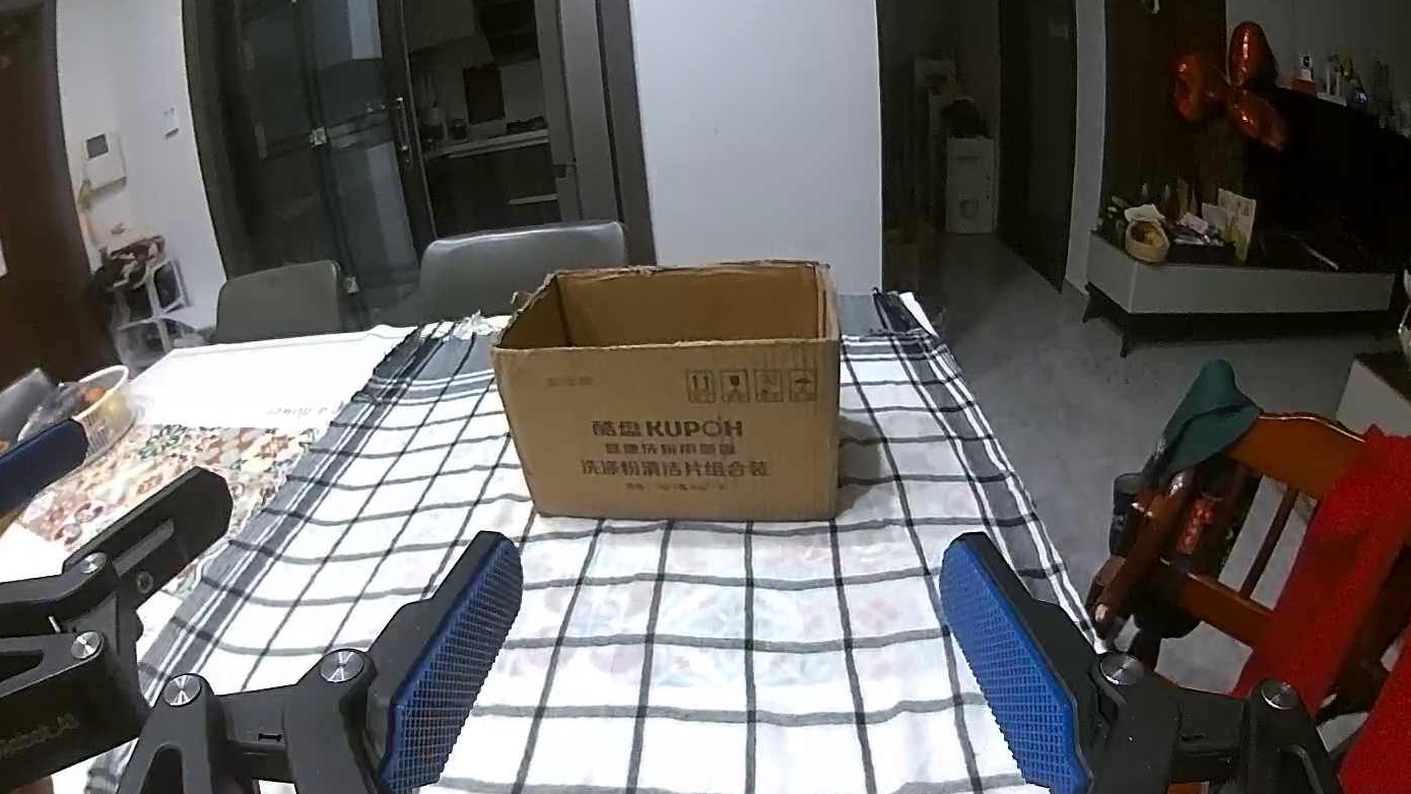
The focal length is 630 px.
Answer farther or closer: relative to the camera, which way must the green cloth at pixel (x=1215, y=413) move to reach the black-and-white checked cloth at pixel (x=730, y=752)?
Closer.

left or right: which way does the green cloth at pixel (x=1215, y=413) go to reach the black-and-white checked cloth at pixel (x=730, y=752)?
Left.

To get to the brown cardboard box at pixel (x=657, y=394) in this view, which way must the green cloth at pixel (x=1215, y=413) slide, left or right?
Left.

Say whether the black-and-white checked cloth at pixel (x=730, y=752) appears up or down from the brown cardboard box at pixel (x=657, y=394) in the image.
Down.

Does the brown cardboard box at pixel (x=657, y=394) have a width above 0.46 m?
No.

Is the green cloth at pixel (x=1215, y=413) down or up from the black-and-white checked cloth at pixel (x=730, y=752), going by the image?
Up.

